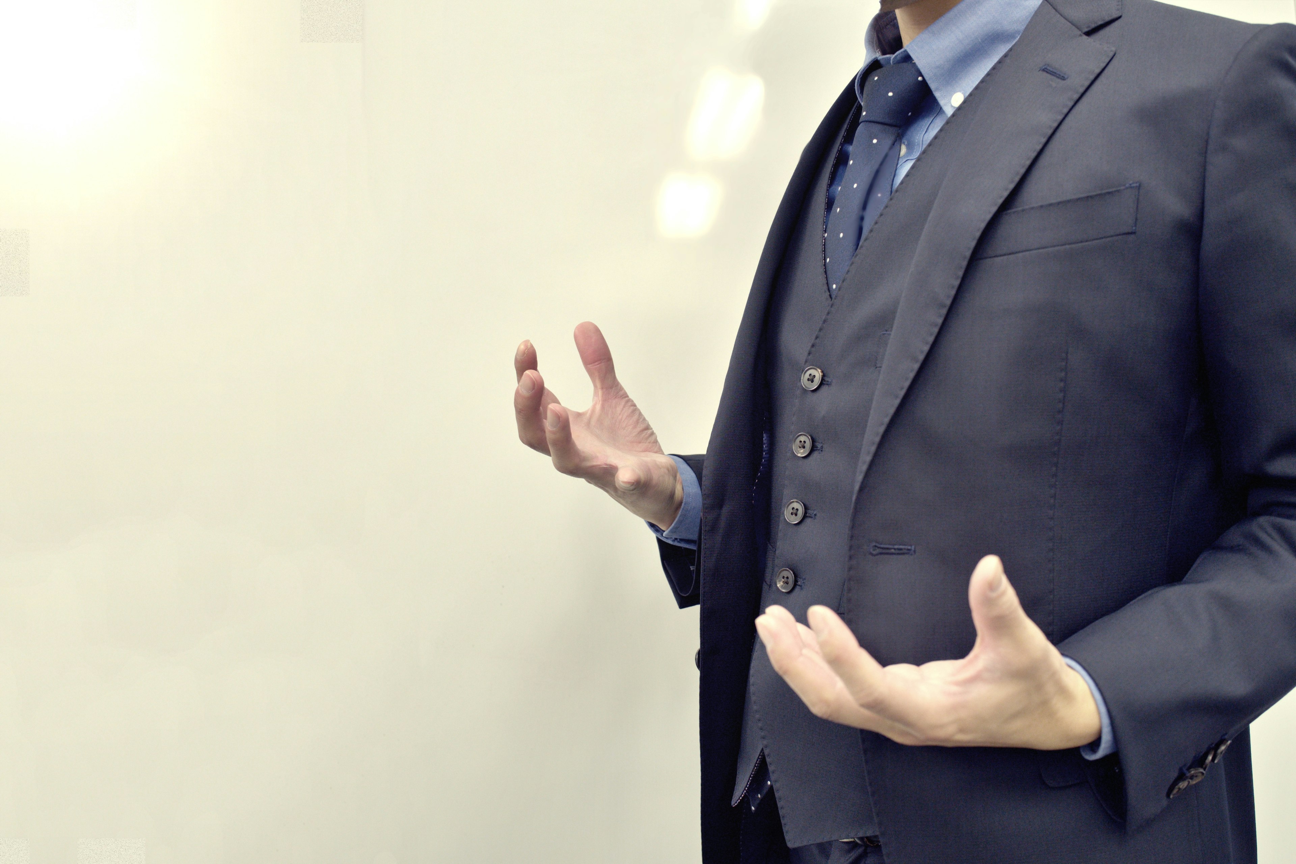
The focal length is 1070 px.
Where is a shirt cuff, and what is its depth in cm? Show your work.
Position in the image: (1102, 715)
Edges: (1075, 661), (1106, 755)
Size in the image = sqrt((1106 - 1075)^2 + (755 - 661)^2) = 99 px
Actual size ≈ 5.5 cm
Distance = focal length * actual size / size in the image = 1070 * 5.5 / 99 = 59.4 cm
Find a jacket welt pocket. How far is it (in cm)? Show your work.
Position in the image: (1061, 223)
Edges: (977, 246), (1137, 205)
Size in the image = sqrt((1137 - 977)^2 + (246 - 205)^2) = 165 px
Actual size ≈ 9.8 cm
Distance = focal length * actual size / size in the image = 1070 * 9.8 / 165 = 63.6 cm
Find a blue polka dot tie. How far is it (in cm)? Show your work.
Position in the image: (867, 158)
Edges: (828, 288), (901, 65)
Size in the image = sqrt((901 - 828)^2 + (288 - 65)^2) = 235 px
Actual size ≈ 17.1 cm
Distance = focal length * actual size / size in the image = 1070 * 17.1 / 235 = 77.9 cm
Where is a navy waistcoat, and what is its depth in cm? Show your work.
Position in the image: (811, 512)
Edges: (796, 843), (837, 149)
Size in the image = sqrt((837 - 796)^2 + (843 - 149)^2) = 695 px
Actual size ≈ 48.2 cm
Distance = focal length * actual size / size in the image = 1070 * 48.2 / 695 = 74.2 cm
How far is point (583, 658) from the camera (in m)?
1.13
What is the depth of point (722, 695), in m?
0.85
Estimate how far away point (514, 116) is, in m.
1.13
